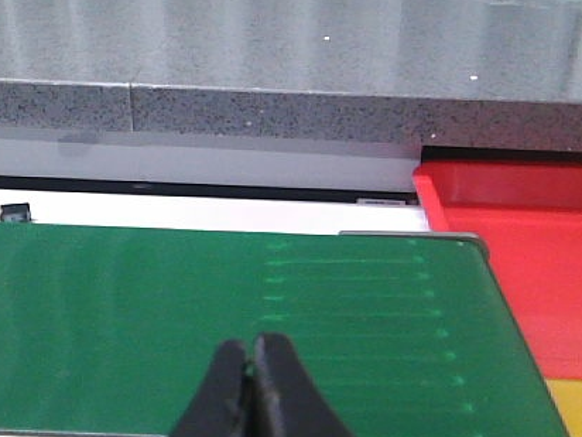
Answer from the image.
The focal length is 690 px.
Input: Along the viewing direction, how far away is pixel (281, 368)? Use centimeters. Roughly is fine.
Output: Roughly 10cm
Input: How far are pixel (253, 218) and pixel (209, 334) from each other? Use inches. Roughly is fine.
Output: Roughly 10in
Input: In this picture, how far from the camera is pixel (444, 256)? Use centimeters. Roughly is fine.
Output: Roughly 37cm
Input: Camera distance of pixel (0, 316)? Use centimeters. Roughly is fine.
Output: Roughly 31cm
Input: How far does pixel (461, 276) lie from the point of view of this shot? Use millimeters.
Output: Roughly 351mm
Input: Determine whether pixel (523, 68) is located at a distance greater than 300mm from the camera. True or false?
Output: True
